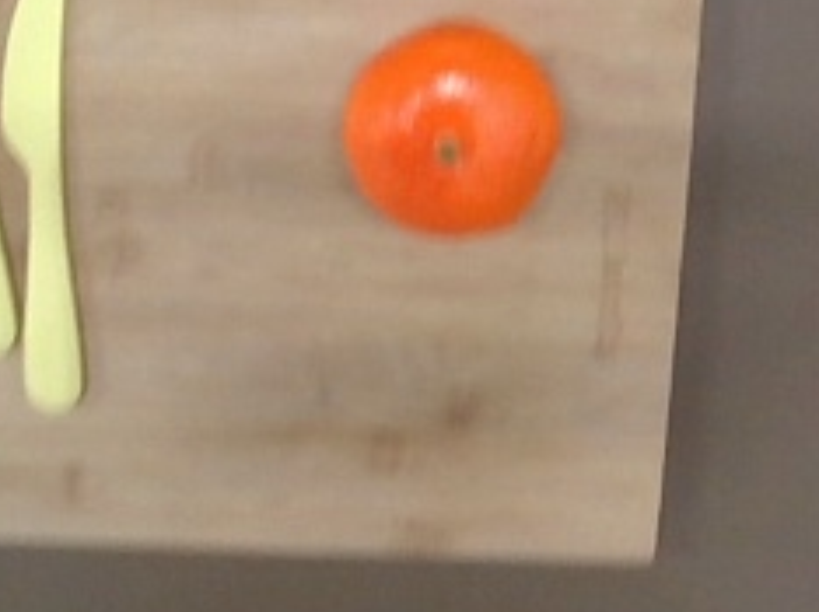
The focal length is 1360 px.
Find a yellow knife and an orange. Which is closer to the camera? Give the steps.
Yellow knife: pixel (54, 372), depth ~ 51.5 cm
Orange: pixel (449, 110), depth ~ 44.4 cm
Compare the depths: 44.4 < 51.5
Closer: orange
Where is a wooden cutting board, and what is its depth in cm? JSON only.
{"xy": [327, 379], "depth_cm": 52.2}
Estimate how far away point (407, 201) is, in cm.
45.2
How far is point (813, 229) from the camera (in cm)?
52.6
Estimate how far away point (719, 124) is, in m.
0.52
